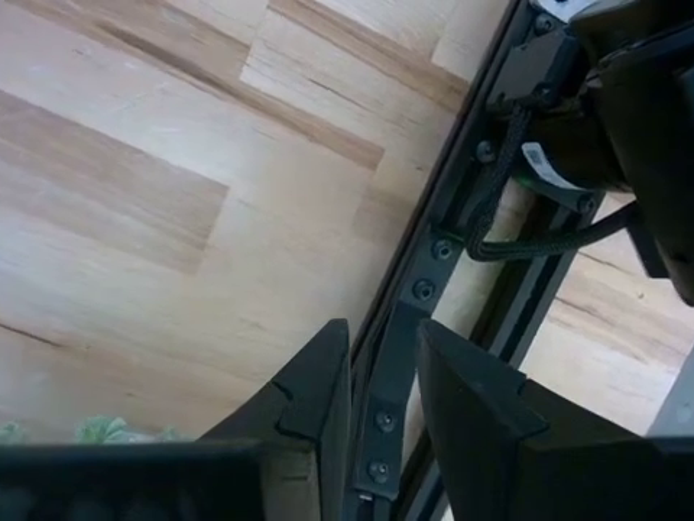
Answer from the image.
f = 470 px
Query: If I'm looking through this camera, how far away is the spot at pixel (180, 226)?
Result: 210 millimetres.
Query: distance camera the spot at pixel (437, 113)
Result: 219 millimetres.
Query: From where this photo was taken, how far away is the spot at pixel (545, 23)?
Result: 189 millimetres.
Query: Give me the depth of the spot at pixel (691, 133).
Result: 81 millimetres.
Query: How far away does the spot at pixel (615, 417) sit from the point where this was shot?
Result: 270 millimetres.
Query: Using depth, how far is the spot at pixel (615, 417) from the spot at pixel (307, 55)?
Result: 257 millimetres.
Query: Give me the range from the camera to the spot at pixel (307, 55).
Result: 205 millimetres.
